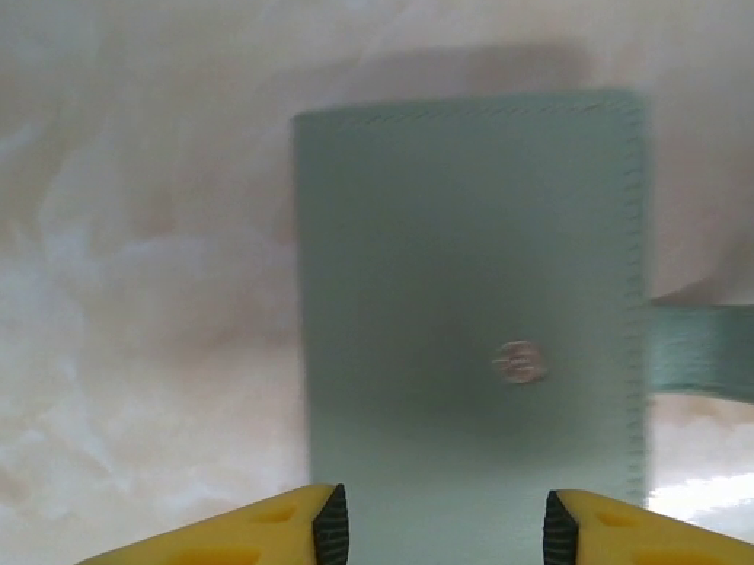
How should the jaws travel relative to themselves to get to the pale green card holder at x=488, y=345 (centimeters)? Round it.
Right by 1cm, up by 2cm, forward by 3cm
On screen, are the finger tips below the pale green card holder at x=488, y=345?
Yes
